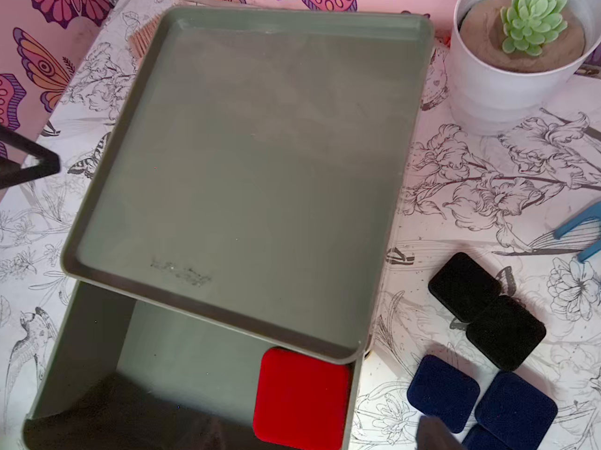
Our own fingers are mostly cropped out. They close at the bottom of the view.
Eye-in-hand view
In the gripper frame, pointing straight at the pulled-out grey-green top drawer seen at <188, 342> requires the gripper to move down.
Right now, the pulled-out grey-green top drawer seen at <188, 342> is 18 cm from the gripper tips.
